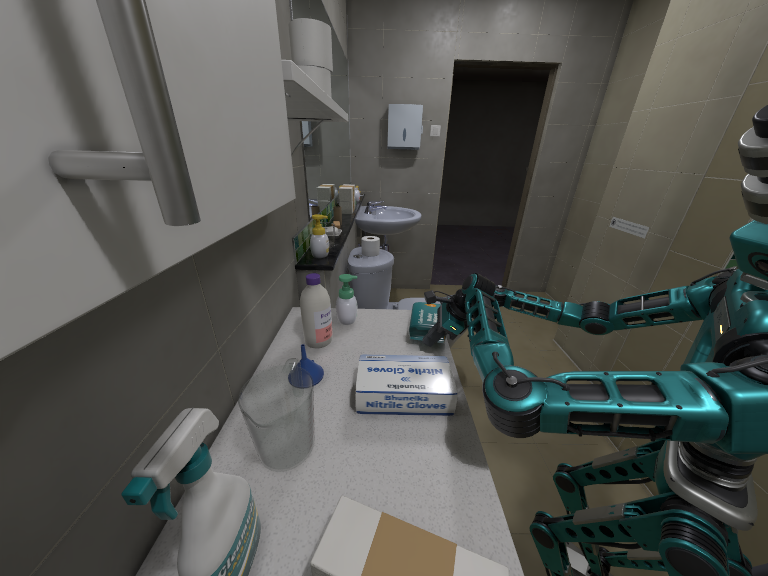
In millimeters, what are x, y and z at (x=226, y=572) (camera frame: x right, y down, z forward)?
(-179, 323, 325)

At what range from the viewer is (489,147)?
5.359 metres

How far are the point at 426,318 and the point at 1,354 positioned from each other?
0.828m

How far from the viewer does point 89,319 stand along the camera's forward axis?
31.3 centimetres

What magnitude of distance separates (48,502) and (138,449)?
0.103 metres

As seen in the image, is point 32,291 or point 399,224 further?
point 399,224

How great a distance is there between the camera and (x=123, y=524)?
361mm

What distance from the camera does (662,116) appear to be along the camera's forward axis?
148.7 centimetres

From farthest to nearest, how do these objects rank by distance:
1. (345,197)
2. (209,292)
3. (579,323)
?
(345,197) → (579,323) → (209,292)

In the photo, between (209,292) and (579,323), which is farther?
(579,323)

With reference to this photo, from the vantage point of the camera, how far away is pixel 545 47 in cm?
225.5

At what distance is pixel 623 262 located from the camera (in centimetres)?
170.5

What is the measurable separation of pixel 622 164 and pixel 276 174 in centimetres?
219.8

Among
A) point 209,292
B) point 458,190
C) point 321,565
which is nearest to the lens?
point 321,565

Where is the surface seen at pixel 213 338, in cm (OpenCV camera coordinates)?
(-32.6, 9.6, 54.6)

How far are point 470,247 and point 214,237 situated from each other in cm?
471.1

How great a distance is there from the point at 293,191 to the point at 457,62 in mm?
2710

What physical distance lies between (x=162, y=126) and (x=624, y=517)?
0.981 meters

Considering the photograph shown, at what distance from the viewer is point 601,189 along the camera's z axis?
94.65 inches

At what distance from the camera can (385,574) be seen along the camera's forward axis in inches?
12.79

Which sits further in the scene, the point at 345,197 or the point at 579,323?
the point at 345,197

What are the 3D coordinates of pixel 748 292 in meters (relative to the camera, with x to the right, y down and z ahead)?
(0.633, 0.008, 0.497)

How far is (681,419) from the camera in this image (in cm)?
34.3
